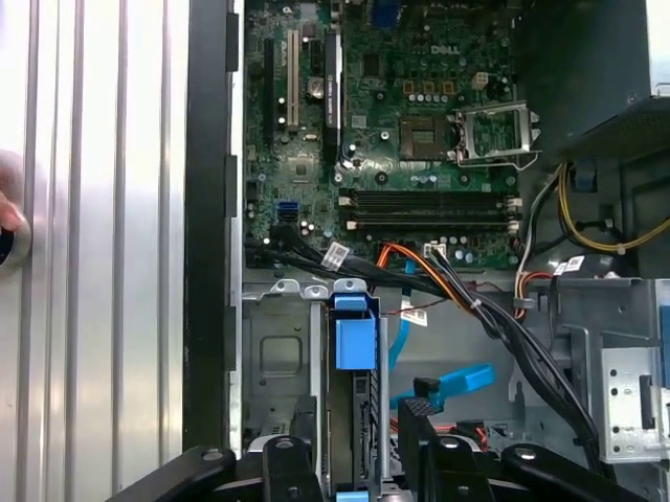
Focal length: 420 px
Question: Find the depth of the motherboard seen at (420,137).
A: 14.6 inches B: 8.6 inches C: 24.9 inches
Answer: A: 14.6 inches

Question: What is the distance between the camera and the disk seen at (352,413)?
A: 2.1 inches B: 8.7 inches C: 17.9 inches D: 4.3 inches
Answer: B: 8.7 inches

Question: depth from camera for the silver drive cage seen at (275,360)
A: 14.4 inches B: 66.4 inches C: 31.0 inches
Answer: A: 14.4 inches

